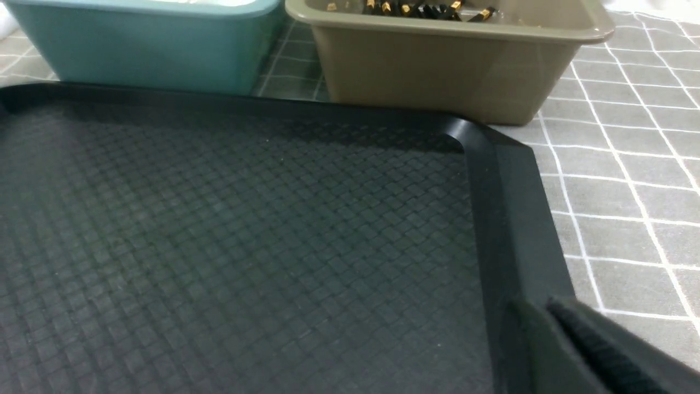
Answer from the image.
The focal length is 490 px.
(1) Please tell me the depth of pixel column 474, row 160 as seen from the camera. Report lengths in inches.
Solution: around 13.8 inches
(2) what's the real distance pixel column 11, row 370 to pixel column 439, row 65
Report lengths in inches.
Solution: around 12.1 inches
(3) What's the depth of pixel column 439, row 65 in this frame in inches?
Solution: around 14.0 inches
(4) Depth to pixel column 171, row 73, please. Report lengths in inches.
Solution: around 15.3 inches
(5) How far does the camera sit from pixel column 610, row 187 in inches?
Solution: around 13.6 inches
